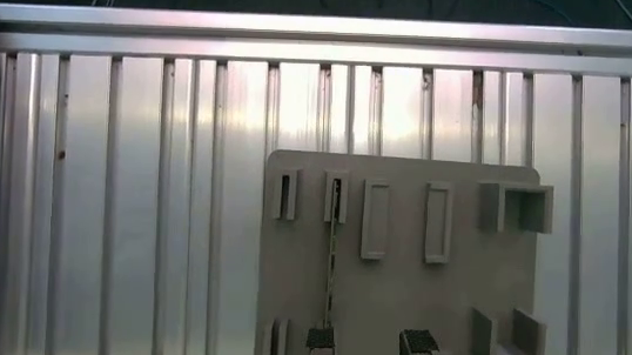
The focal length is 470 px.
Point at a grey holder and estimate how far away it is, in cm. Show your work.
Position in the image: (517, 353)
Edge pixels: (472, 339), (545, 341)
Size in pixels = sqrt((545 - 472)**2 + (341 - 339)**2) = 73 px
Real size ~ 4.9 cm
Depth = focal length * real size / size in pixels = 470 * 4.9 / 73 = 31.5 cm
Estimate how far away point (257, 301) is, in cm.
34.5
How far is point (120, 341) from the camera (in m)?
0.346
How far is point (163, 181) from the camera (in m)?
0.354
